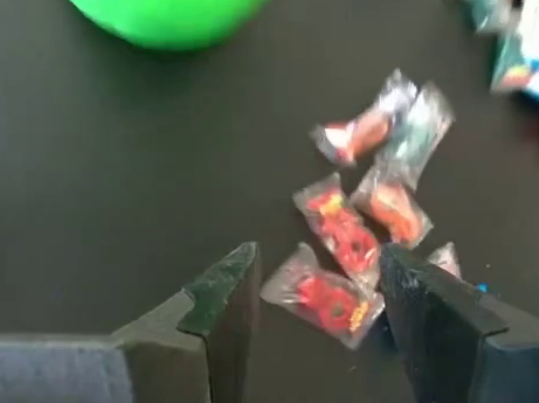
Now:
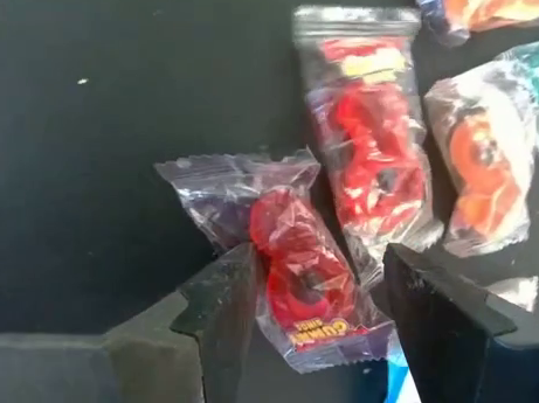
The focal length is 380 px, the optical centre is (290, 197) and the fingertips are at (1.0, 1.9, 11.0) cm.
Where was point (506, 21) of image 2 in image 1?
[369, 148]
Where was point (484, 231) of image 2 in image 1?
[408, 237]
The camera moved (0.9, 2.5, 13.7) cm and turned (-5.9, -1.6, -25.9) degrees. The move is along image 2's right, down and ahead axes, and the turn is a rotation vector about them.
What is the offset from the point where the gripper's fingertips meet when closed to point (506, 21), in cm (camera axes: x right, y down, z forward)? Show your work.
In image 1: (369, 148)
Lens distortion: small
Corrected for the turn = (369, 148) rotated by (5.9, 1.6, 25.9) degrees = (404, 151)
Disparity in y = 151 - 21 = 130 px
Pixels from centre = 151 - 197 = -46 px
Depth = (focal length * move down - pixels from centre * move ahead) / disparity = (380 * 2.5 - (-46) * 13.7) / 130 = (950 - (-630.2)) / 130 = 1580.2 / 130 = 12.2 cm
Right of the camera ≈ 7.1 cm
Down from the camera ≈ -5.7 cm
Offset = (right, down, depth) - fingertips = (7.1, -5.7, 12.2) - (1.0, 1.9, 11.0) = (6.1, -7.6, 1.2) cm
Would closing now pinch that exact spot? no
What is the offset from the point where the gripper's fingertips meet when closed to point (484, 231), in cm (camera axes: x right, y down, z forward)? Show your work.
In image 1: (408, 237)
Lens distortion: small
Corrected for the turn = (408, 237) rotated by (5.9, 1.6, 25.9) degrees = (397, 249)
Disparity in x = 397 - 484 = -87 px
Pixels from centre = 397 - 290 = 107 px
Depth = (focal length * move right - pixels from centre * move ahead) / disparity = (380 * 0.9 - 107 * 13.7) / (-87) = (342 - 1465.9) / (-87) = -1123.9 / (-87) = 12.9 cm
Right of the camera = (x - centre x) * depth / focal length = (484 - 290) * 12.9 / 380 = 6.6 cm
Down from the camera = (y - centre y) * depth / focal length = (231 - 197) * 12.9 / 380 = 1.2 cm
Offset = (right, down, depth) - fingertips = (6.6, 1.2, 12.9) - (1.0, 1.9, 11.0) = (5.6, -0.7, 1.9) cm
Would closing now pinch that exact spot? no
